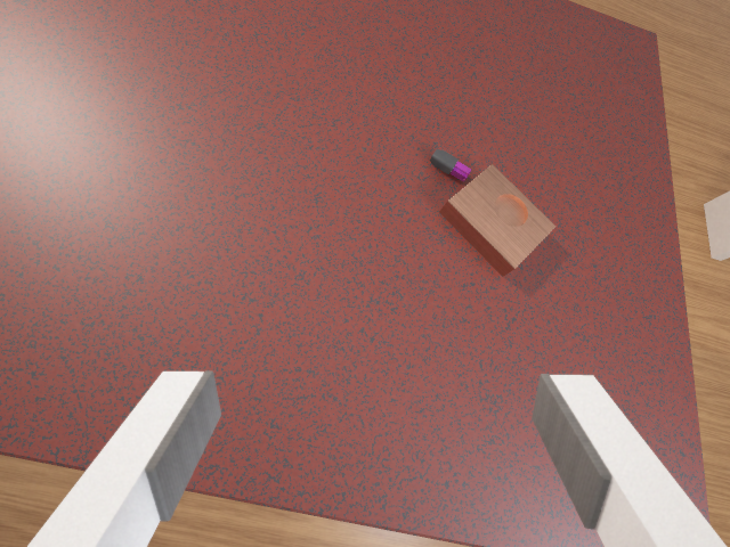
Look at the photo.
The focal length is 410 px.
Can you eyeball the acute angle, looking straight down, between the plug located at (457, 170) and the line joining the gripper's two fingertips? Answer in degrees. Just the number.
28
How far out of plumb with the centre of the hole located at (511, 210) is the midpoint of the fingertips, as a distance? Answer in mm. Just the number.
236
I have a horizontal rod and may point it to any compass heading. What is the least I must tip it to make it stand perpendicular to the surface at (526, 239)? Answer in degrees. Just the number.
90
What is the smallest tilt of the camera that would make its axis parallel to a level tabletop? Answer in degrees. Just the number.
66
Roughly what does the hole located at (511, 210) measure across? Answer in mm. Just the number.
32
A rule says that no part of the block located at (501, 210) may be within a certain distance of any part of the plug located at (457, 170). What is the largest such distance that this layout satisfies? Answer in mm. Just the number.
6
